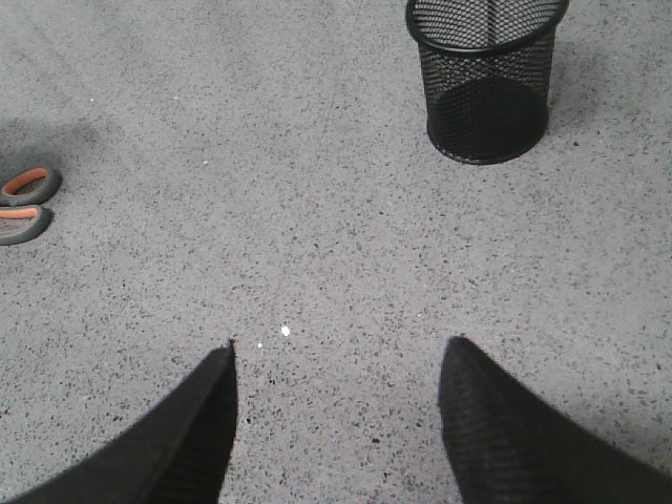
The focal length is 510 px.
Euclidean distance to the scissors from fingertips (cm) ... 42.0
